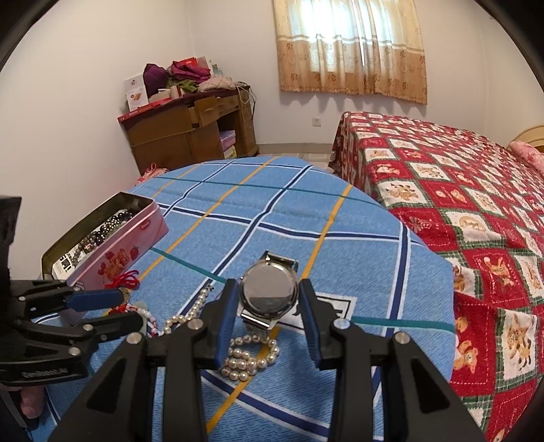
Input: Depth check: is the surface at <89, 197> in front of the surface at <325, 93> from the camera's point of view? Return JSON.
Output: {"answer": true}
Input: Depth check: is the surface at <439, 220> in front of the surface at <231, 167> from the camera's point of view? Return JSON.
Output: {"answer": true}
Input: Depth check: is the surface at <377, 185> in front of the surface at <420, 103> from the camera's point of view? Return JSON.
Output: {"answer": true}
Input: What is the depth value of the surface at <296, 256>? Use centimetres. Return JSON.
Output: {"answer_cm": 18.9}
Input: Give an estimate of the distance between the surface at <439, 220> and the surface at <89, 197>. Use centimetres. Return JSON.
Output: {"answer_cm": 151.0}
